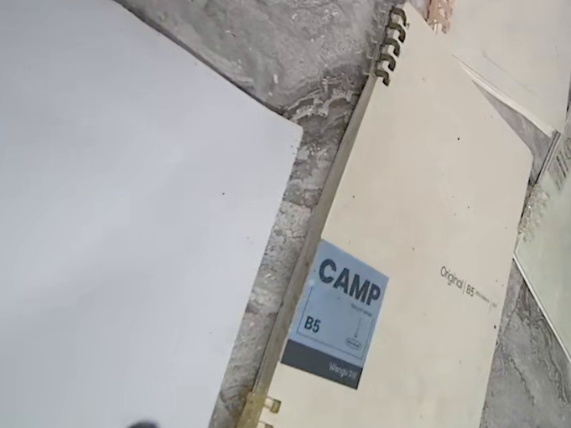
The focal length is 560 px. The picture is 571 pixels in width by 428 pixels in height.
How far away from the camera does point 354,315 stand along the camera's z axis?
1.002 ft

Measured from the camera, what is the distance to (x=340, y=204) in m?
0.296

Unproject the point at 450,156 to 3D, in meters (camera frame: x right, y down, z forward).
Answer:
(0.107, -0.035, 0.353)

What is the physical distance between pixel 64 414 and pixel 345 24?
0.203m

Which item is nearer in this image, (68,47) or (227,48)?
(68,47)

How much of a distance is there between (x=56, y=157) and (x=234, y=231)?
0.074 metres

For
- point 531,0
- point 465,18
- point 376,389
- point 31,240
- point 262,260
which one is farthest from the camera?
point 531,0

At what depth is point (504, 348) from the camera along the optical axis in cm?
40.5

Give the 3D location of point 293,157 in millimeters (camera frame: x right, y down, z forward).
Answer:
(5, -27, 279)

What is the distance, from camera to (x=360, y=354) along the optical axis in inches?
12.18

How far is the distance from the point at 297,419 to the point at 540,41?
0.326 metres

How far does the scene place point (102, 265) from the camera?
9.18 inches

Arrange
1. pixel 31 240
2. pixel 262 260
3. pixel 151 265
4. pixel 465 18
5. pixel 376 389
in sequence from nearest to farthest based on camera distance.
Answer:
pixel 31 240 < pixel 151 265 < pixel 262 260 < pixel 376 389 < pixel 465 18

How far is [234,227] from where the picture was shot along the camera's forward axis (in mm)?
264

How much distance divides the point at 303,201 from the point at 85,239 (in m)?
0.098

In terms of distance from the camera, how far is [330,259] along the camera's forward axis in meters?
0.294

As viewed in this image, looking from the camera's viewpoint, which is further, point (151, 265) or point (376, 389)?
point (376, 389)

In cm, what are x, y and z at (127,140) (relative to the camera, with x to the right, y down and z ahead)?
(-5.5, -2.7, 23.2)

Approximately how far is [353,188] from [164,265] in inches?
4.05

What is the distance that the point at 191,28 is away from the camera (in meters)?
0.251

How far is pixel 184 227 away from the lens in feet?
0.825

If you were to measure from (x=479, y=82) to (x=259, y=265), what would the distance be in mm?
204

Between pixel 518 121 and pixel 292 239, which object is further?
pixel 518 121
